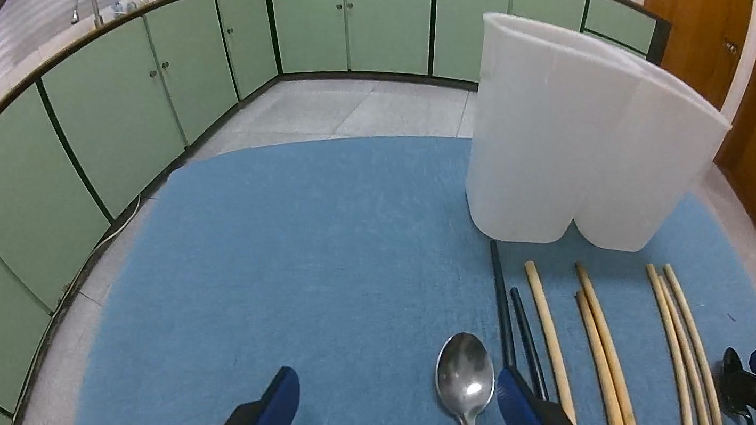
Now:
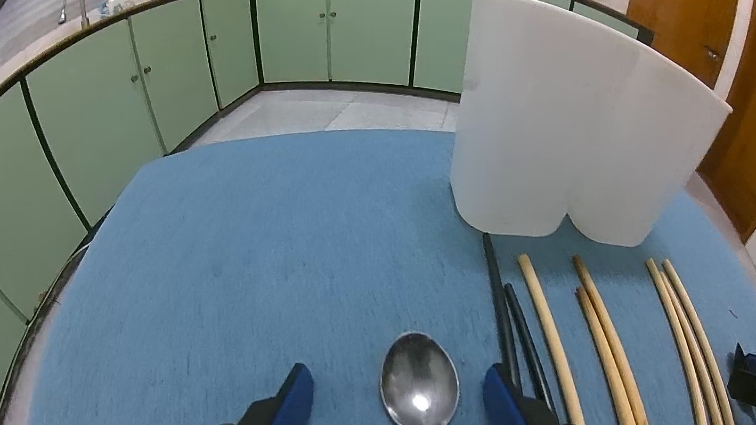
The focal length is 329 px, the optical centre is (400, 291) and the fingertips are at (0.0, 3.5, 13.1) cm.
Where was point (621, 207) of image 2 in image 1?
[623, 216]
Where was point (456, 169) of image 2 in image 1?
[472, 179]
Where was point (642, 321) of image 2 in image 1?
[637, 324]
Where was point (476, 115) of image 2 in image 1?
[489, 132]
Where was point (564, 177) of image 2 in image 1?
[569, 190]
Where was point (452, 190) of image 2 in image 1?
[467, 198]
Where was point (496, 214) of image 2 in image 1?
[506, 223]
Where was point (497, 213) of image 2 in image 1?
[507, 222]
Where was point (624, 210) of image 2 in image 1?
[627, 218]
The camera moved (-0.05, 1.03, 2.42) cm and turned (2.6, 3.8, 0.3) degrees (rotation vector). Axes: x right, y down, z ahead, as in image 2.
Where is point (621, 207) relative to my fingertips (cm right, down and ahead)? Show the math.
In image 1: (623, 216)
Lens distortion: large, but it has little effect on this depth
Corrected for the turn = (623, 216) rotated by (-2.6, -3.8, -0.3) degrees = (590, 233)
Disparity in x = 590 - 621 = -31 px
Pixels from centre = 590 - 400 = 190 px
Depth = (focal length · move right - pixels from centre · move ahead) / disparity = (329 · (-0.05) - 190 · 2.42) / (-31) = (-16.45 - 459.8) / (-31) = -476.25 / (-31) = 15.4 cm
Right of the camera ≈ 12.8 cm
Down from the camera ≈ -4.9 cm
From the fingertips = (right, down, depth) - fingertips = (12.8, -4.9, 15.4) - (0.0, 3.5, 13.1) = (12.8, -8.4, 2.3) cm
If I closed now, would that point be between the fingertips? no
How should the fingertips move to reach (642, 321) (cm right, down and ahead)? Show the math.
In image 1: (637, 324)
Lens distortion: large, but it has little effect on this depth
Corrected for the turn = (637, 324) rotated by (-2.6, -3.8, -0.3) degrees = (607, 336)
Disparity in x = 607 - 642 = -35 px
Pixels from centre = 607 - 400 = 207 px
Depth = (focal length · move right - pixels from centre · move ahead) / disparity = (329 · (-0.05) - 207 · 2.42) / (-35) = (-16.45 - 500.94) / (-35) = -517.39 / (-35) = 14.8 cm
Right of the camera ≈ 13.7 cm
Down from the camera ≈ 1.7 cm
From the fingertips = (right, down, depth) - fingertips = (13.7, 1.7, 14.8) - (0.0, 3.5, 13.1) = (13.7, -1.8, 1.7) cm
If I closed now, would that point be between the fingertips? no
